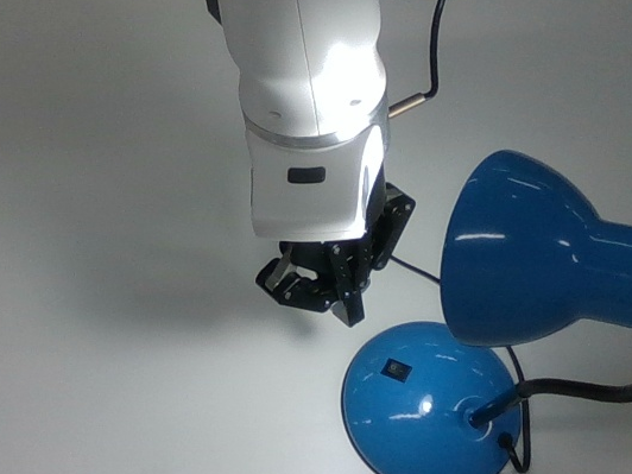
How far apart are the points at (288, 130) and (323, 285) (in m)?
0.183
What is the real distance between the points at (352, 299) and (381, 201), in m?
0.112
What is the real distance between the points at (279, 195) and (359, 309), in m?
0.211
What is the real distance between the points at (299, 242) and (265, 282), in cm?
4.1
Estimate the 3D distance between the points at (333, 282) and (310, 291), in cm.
1.9
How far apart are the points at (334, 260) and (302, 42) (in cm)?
20.3
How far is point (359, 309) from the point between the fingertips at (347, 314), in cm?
1.7
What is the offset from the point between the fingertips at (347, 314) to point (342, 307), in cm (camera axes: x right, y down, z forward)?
-0.6, -0.7, -2.2
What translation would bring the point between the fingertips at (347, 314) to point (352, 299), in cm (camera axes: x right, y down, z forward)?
0.0, -1.3, -2.8
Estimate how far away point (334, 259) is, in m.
0.712
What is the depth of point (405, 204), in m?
0.740
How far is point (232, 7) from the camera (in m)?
0.554
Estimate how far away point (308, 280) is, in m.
0.757
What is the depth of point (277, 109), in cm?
59.7
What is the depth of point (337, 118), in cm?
59.5
